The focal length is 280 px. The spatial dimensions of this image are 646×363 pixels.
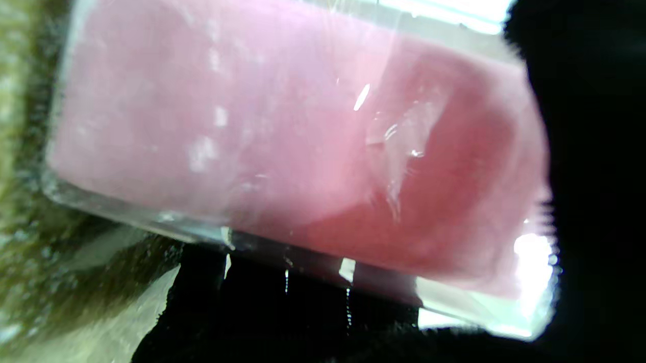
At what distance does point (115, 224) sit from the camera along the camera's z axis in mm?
91

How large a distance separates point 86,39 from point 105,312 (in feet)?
0.30

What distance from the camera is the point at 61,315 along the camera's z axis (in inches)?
3.13

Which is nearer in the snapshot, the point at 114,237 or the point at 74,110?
the point at 74,110

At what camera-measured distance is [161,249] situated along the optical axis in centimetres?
12.0

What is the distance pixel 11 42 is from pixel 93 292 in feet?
0.25

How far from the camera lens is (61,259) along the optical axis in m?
0.08

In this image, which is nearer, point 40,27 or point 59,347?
point 40,27

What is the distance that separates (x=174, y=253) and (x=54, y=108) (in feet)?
0.27

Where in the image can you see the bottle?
(297, 146)

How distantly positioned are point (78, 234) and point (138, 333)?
6.4 centimetres

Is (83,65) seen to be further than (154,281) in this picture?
No

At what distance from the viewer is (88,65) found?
0.212 feet

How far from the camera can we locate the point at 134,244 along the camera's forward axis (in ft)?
0.34

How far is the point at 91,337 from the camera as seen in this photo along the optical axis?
93 millimetres

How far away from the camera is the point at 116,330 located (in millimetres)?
104

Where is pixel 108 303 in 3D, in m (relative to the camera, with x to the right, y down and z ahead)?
(-0.077, 0.044, 0.097)

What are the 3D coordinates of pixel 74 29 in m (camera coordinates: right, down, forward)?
(-0.060, -0.037, 0.063)
